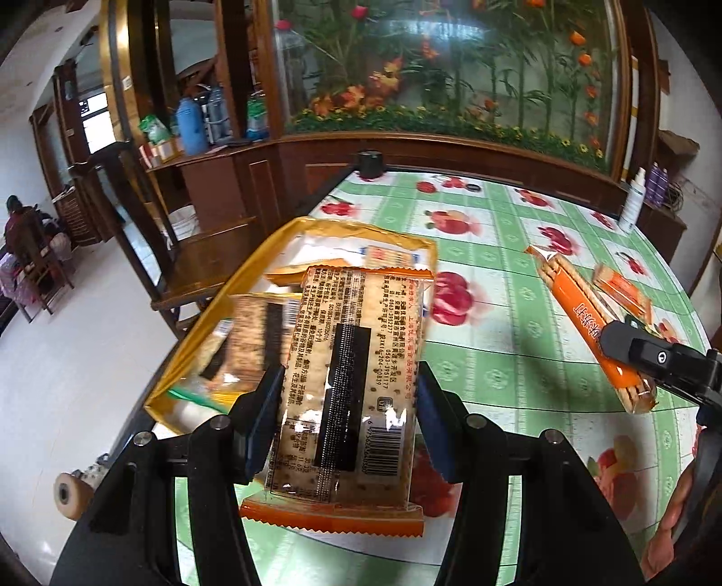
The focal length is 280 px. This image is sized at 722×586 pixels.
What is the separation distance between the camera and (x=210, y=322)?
23.3 centimetres

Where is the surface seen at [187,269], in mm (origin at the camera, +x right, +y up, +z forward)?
(-561, 94, 864)

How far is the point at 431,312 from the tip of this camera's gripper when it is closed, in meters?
0.172

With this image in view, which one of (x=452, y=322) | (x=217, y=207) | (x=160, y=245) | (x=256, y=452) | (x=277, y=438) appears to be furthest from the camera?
(x=217, y=207)

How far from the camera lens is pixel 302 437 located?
9.2cm

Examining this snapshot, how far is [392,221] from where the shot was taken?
1.395 feet

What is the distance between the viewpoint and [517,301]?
0.915 feet

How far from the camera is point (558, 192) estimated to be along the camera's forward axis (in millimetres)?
1001

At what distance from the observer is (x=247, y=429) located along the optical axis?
7.3cm

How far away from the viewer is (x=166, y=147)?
1303 mm

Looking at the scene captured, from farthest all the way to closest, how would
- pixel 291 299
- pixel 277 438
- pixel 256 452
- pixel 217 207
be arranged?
pixel 217 207 > pixel 291 299 > pixel 277 438 > pixel 256 452

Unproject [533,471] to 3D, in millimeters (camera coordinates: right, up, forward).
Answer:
(53, -50, 54)

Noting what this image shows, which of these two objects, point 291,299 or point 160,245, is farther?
point 160,245

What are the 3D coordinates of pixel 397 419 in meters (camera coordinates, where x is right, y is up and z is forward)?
(0.019, -0.046, 0.095)

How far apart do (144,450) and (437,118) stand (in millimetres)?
1395

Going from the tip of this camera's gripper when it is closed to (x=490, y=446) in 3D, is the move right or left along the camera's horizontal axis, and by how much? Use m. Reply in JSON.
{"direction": "right", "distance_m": 0.040}

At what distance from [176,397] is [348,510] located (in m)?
0.179

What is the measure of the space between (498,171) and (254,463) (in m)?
1.377

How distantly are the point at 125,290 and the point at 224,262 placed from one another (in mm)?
1502

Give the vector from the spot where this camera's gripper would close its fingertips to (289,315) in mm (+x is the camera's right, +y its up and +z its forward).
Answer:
(-44, 20, 77)

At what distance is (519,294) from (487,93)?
1.178 m

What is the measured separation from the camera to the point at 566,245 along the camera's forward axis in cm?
35.9

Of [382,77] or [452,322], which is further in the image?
[382,77]

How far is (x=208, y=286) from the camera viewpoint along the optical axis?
0.775 metres

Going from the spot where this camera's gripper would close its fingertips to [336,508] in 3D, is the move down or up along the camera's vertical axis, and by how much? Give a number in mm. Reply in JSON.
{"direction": "down", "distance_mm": 38}

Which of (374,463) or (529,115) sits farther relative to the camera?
(529,115)

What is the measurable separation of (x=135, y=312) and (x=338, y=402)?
6.349 ft
